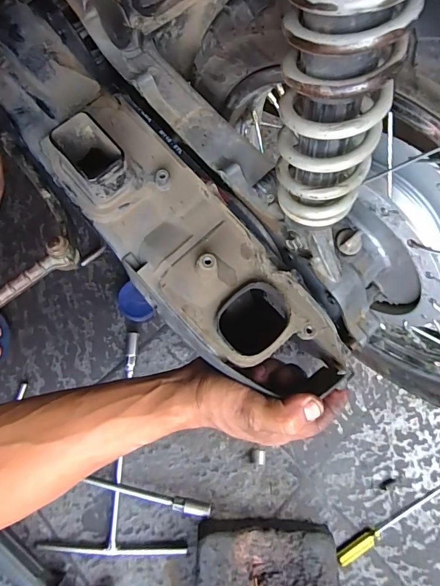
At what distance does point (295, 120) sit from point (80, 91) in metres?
0.242

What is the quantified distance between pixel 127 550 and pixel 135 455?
111mm

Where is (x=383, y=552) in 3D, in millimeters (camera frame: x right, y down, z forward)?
(218, 343, 585)

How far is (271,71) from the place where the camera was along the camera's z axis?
312 millimetres

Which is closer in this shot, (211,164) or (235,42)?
(235,42)

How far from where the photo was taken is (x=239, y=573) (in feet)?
1.760

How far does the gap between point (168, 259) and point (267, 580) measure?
44.7 cm

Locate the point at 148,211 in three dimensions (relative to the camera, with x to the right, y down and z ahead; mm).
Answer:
(-64, -73, 352)

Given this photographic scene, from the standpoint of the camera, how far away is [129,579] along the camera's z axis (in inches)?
21.97

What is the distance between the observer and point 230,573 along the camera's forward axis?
0.526 metres

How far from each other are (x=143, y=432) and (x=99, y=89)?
0.306 metres

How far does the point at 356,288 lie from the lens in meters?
0.341

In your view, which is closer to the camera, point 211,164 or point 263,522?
point 211,164

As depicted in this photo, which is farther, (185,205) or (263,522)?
(263,522)

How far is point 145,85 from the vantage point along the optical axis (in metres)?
0.339

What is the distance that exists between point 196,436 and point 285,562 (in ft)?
0.602

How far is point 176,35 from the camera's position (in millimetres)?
386

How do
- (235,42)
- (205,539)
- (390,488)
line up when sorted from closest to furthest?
1. (235,42)
2. (205,539)
3. (390,488)

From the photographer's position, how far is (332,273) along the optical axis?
32.9 cm

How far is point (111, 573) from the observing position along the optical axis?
1.830ft

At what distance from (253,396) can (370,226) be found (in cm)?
17.9

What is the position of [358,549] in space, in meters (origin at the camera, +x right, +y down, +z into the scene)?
(0.182, 0.336, 0.577)

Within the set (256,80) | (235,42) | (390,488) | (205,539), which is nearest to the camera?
(235,42)
